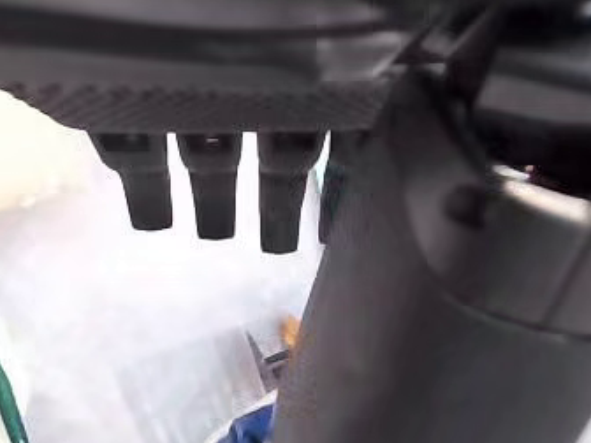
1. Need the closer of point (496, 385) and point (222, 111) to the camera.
point (496, 385)
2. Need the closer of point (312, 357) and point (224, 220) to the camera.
point (312, 357)
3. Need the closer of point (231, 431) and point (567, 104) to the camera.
point (567, 104)
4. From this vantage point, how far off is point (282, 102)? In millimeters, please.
72 mm
